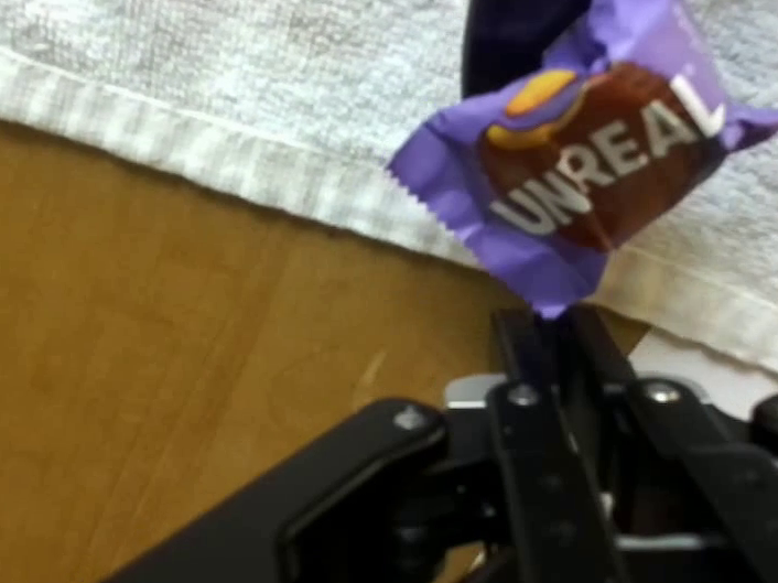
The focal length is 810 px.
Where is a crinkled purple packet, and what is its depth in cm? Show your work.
Location: (546, 165)
Edge pixels: (472, 250), (696, 29)
Size in pixels = sqrt((696 - 472)**2 + (250 - 29)**2) = 315 px
Physical size ~ 5.2 cm
Distance from the camera = focal length * physical size / size in pixels = 810 * 5.2 / 315 = 13.4 cm
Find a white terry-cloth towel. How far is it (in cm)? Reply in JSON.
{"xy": [187, 11], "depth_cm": 17.2}
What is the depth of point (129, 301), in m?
0.20
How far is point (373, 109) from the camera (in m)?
0.18
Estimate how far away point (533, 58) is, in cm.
14.4
